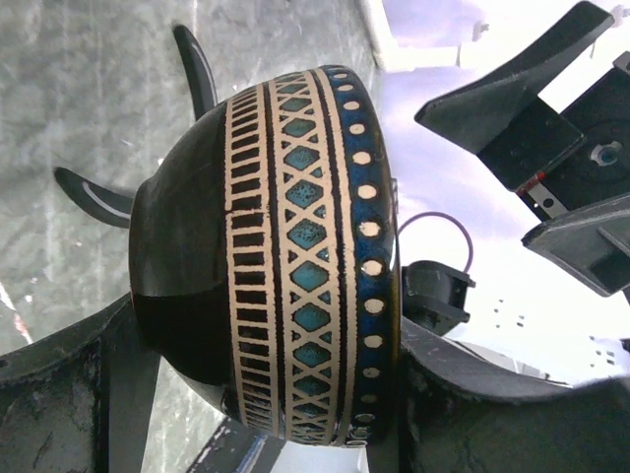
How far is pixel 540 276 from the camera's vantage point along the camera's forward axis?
757 millimetres

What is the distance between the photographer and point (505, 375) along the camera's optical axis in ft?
0.241

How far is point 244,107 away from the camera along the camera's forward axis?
0.101m

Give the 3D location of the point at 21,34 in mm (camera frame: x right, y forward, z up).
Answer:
(-130, 176, 89)

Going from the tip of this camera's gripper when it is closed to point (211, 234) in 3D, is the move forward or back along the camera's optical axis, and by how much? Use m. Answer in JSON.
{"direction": "back", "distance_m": 0.058}

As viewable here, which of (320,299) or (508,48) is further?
(508,48)

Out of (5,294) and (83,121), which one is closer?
(5,294)

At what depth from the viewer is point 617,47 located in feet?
1.767

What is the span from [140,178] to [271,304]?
0.194 meters

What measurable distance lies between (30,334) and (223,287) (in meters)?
0.163

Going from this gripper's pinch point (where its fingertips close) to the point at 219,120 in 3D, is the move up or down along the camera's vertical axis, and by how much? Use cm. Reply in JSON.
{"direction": "up", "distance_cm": 4.7}

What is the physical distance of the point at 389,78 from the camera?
690 mm

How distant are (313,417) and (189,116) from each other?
237 millimetres

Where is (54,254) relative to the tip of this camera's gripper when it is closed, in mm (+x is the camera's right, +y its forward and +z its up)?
(-111, 52, 9)

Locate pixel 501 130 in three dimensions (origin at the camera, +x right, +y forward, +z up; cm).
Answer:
(12.0, 28.5, 6.8)

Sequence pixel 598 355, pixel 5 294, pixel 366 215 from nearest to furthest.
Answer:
pixel 366 215
pixel 5 294
pixel 598 355

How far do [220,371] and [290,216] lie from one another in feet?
0.131

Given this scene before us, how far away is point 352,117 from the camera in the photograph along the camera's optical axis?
3.60 inches

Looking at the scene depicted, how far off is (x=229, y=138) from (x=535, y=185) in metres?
0.241

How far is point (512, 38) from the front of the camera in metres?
0.570

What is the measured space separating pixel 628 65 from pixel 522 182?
0.082 meters

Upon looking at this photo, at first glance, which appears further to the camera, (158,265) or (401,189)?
(401,189)

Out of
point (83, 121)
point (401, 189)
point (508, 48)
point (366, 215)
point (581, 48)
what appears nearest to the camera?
point (366, 215)

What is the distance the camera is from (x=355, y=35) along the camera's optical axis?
1.798 feet

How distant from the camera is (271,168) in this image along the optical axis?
0.290ft

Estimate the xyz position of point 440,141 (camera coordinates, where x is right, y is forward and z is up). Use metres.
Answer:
(0.204, 0.719, 0.156)

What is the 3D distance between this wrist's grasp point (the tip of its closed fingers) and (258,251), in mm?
66
